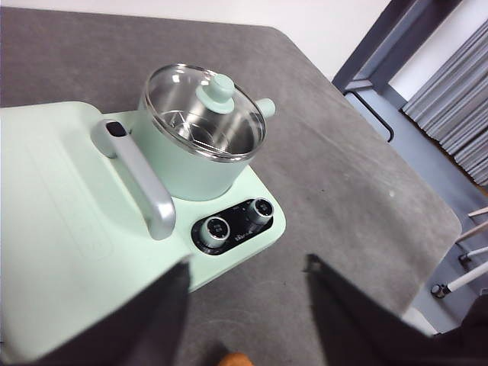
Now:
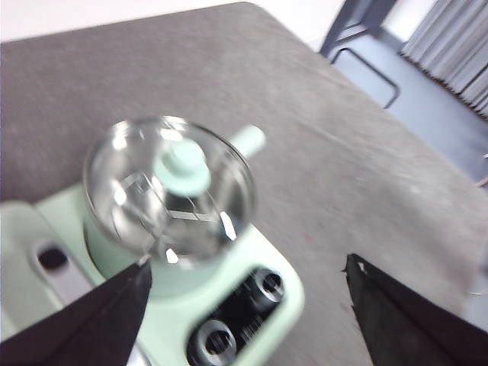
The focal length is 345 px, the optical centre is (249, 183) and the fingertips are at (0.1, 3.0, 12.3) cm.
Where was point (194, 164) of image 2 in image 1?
[229, 90]
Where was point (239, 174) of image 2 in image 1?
[254, 124]
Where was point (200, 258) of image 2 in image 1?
[217, 154]
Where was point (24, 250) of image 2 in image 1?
[89, 131]
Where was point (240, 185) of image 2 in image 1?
[253, 131]
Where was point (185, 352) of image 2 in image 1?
[191, 234]
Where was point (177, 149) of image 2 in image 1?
[217, 79]
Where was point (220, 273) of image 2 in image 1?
[223, 194]
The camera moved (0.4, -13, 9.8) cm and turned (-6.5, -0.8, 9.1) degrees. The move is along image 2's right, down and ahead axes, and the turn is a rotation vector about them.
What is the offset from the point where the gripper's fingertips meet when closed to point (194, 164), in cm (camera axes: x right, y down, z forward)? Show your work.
Same point in image 1: (229, 90)
Lens distortion: small
Without the rotation = (229, 90) rotated by (6.5, 0.8, -9.1) degrees = (215, 51)
Disparity in y = 51 - 164 = -113 px
Pixels from centre = 51 - 183 = -132 px
Depth = (focal length × move down - pixels from centre × move ahead) / disparity = (345 × (-13) - (-132) × 9.8) / (-113) = (-4485 - (-1293.6)) / (-113) = -3191.4 / (-113) = 28.2 cm
Right of the camera = (x - centre x) × depth / focal length = (194 - 249) × 28.2 / 345 = -4.5 cm
Down from the camera = (y - centre y) × depth / focal length = (164 - 183) × 28.2 / 345 = -1.6 cm
From the fingertips = (right, down, depth) - fingertips = (-4.5, -1.6, 28.2) - (0.1, 3.0, 12.3) = (-4.6, -4.6, 15.9) cm
Would the fingertips close on that exact spot? no
